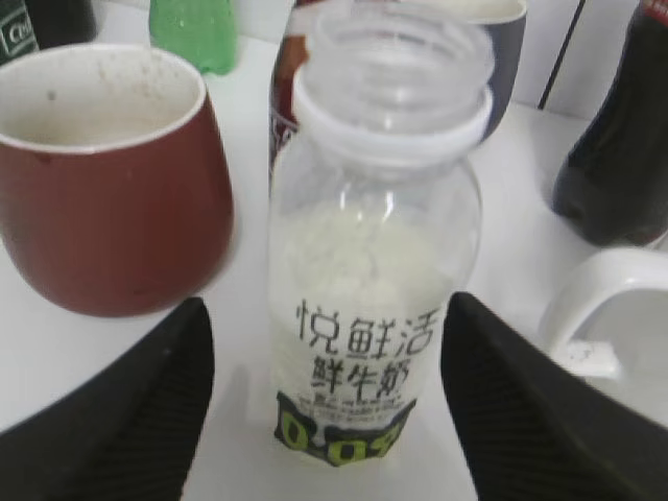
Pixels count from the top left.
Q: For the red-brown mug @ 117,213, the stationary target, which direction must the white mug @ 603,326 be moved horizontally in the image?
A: left
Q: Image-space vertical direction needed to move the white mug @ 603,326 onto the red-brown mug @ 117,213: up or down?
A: up
